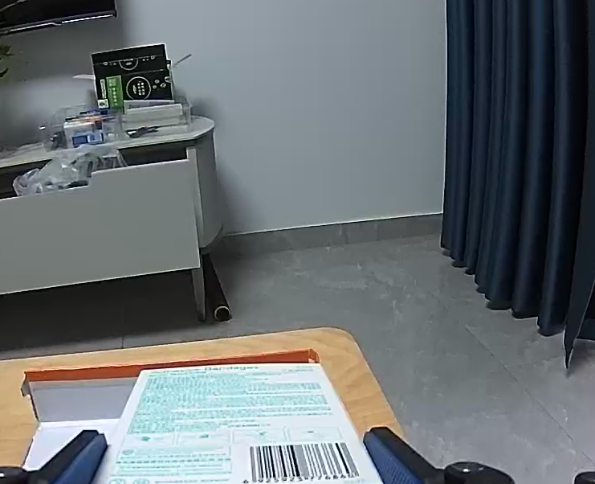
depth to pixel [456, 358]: 123.3 centimeters
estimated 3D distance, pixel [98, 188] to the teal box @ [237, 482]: 111.0 centimeters
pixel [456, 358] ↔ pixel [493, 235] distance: 34.9 centimeters
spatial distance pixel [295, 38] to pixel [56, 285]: 90.6 centimeters
